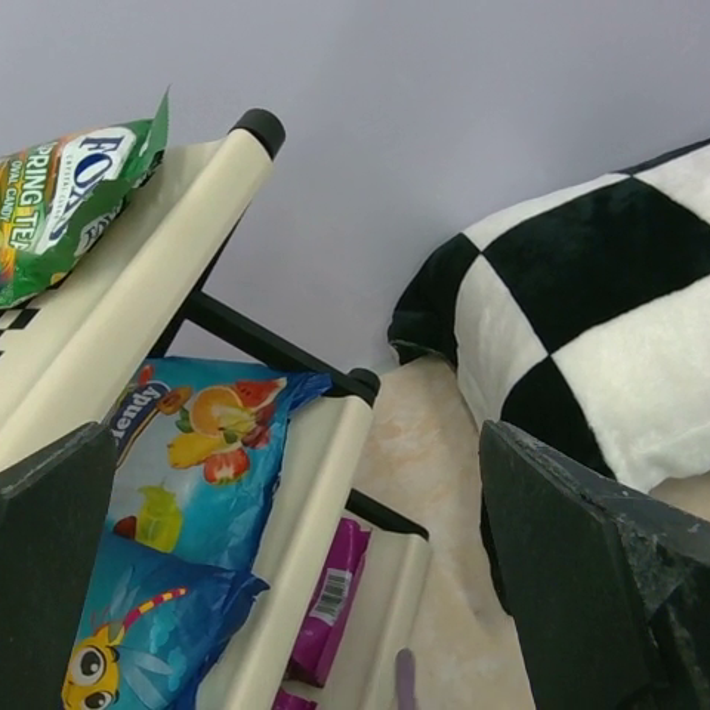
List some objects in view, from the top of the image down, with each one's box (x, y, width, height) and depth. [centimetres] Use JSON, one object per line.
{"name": "blue candy bag", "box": [106, 358, 224, 211], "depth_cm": 42.1}
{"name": "pink snack package", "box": [287, 518, 84, 170], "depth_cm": 49.4}
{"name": "blue candy bag", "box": [61, 534, 207, 176], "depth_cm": 31.7}

